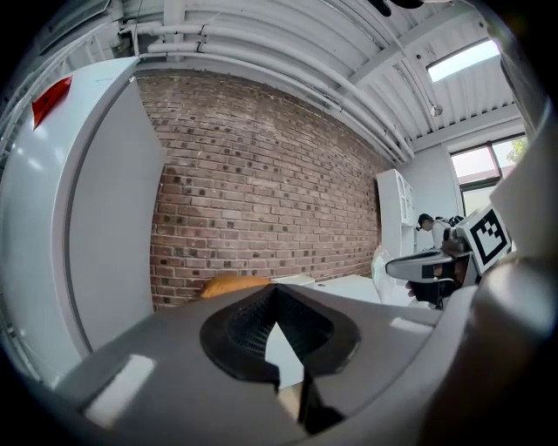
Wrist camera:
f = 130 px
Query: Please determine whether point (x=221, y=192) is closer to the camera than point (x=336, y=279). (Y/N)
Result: Y.
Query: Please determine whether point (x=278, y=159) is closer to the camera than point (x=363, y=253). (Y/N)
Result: Y.
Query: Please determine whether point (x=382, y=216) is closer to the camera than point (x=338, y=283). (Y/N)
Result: N.
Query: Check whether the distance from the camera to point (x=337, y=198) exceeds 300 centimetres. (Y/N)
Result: N.
